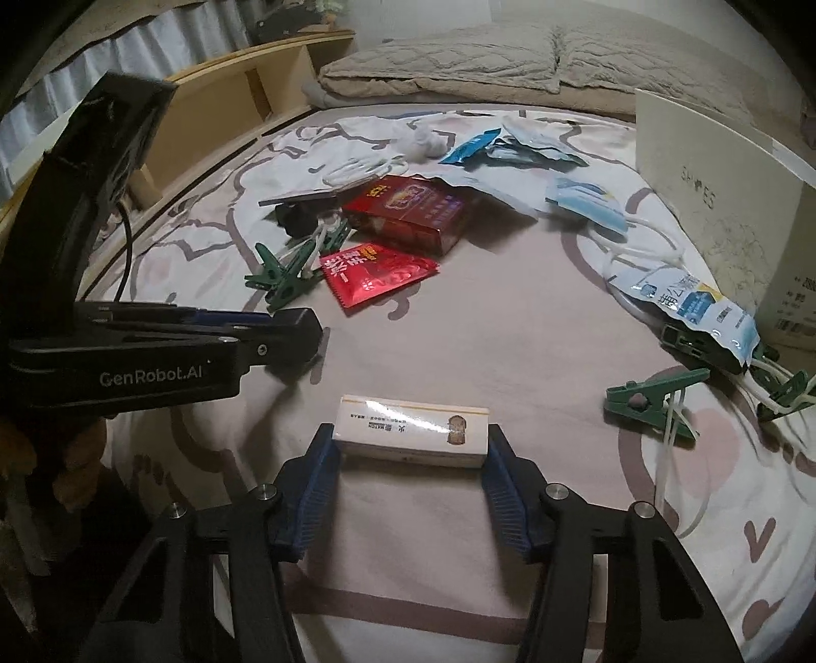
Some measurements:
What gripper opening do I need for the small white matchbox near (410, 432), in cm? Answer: Looks like 2.2 centimeters.
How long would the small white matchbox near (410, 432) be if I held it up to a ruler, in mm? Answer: Probably 55 millimeters.
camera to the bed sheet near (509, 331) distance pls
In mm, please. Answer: About 153 millimeters from the camera.
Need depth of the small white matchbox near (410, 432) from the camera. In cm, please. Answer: Maybe 10.8 centimeters.
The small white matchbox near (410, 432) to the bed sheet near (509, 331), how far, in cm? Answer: Just about 7.7 centimeters.
